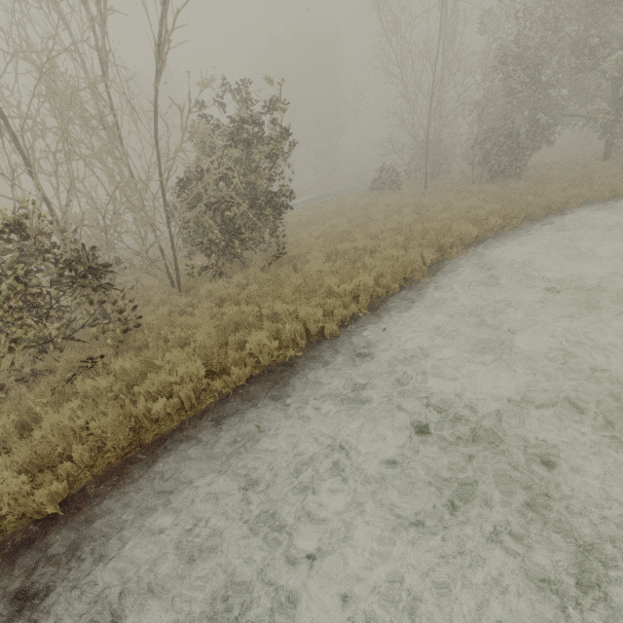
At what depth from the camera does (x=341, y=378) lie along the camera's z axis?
5.44 meters

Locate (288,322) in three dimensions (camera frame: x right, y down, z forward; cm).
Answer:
(-48, 24, 659)

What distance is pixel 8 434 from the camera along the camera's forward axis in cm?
508

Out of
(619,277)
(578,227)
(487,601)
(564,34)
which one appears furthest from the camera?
(564,34)

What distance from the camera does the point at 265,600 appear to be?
2.94m

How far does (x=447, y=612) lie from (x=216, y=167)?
11.3 metres

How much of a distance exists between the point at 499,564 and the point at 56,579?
4.48 meters

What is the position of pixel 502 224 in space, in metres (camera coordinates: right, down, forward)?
(7.01, -3.19, 11.42)

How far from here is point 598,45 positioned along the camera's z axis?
1306cm

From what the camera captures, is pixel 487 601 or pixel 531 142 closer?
pixel 487 601

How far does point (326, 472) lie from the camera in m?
3.97

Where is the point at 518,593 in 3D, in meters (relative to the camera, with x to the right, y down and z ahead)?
(1.85, 2.53, 2.79)

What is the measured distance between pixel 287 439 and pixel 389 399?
5.54 feet

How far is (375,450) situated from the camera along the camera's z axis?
415 cm

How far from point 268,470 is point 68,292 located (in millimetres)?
6223

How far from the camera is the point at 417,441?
4.21m

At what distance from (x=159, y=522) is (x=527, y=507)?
415cm

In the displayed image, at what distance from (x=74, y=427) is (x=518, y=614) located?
5671mm

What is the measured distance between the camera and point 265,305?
7680mm

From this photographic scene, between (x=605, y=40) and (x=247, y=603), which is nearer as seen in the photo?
(x=247, y=603)

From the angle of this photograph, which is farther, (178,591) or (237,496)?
(237,496)

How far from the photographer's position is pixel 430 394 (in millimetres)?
4875

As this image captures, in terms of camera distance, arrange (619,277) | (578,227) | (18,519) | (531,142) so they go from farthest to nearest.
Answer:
(531,142) > (578,227) > (619,277) > (18,519)
